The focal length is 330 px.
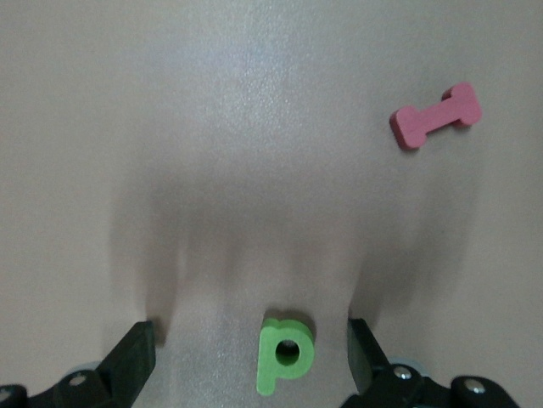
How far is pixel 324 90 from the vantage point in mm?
138

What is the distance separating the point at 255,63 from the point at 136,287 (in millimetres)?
113

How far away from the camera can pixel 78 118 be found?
0.143 metres

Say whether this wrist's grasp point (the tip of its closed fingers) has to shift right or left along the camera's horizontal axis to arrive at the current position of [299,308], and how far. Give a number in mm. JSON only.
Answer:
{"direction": "right", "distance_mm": 23}

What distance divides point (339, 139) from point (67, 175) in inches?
4.78

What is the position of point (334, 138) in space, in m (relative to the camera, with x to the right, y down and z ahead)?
(0.026, -0.028, 0.140)

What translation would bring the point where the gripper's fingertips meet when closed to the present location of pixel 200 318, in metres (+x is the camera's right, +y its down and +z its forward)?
(-0.023, -0.008, -0.013)

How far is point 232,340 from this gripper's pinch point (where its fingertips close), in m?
0.015

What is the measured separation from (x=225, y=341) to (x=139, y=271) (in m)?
0.051

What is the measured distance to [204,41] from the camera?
0.138m

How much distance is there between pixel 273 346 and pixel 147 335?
0.055 meters

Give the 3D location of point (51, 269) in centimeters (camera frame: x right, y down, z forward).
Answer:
(-10.3, 2.9, 15.0)

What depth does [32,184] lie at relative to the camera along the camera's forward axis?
0.147 meters

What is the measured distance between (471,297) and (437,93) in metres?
0.091

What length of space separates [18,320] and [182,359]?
0.263 feet

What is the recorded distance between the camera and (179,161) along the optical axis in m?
0.144

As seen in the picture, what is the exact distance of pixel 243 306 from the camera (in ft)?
0.490

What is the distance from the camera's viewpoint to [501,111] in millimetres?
137

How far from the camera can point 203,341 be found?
15.2cm

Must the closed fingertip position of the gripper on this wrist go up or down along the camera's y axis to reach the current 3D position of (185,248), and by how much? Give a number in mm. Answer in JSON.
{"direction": "up", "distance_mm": 40}

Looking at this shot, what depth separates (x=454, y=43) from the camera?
5.31 inches

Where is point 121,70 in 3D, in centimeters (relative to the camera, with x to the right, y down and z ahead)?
(-6.5, -5.8, 14.0)
